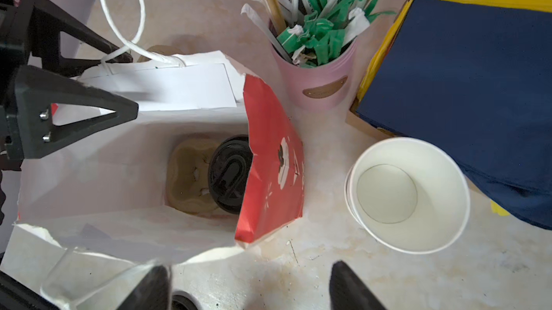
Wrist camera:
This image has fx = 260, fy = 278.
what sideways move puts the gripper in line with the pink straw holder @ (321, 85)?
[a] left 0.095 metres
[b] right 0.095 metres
b

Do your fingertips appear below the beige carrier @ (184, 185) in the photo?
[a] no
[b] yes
b

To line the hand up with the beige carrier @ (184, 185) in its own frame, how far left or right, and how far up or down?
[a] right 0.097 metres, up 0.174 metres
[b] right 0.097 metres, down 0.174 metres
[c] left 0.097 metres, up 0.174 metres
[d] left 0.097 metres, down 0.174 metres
d

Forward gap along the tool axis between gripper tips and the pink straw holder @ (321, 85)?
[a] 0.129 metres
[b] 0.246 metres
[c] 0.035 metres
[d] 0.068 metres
b

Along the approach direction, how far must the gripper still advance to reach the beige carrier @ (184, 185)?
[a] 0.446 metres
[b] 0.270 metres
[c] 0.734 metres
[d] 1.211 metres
b

